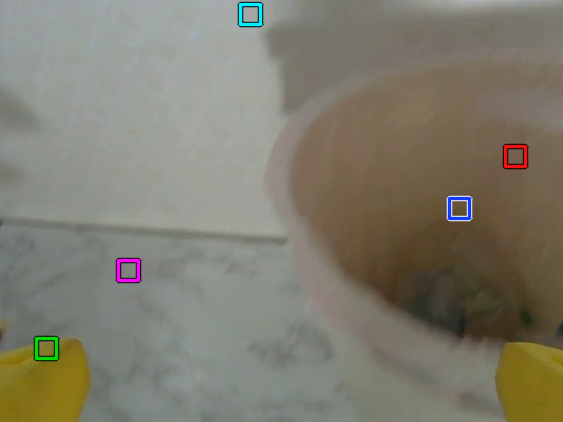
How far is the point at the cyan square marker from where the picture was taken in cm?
39.9 cm
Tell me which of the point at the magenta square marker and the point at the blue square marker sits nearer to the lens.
The point at the blue square marker
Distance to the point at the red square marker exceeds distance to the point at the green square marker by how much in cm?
26.8 cm
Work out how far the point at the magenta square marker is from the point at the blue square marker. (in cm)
47.8 cm
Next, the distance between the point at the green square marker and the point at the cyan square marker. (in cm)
38.2 cm
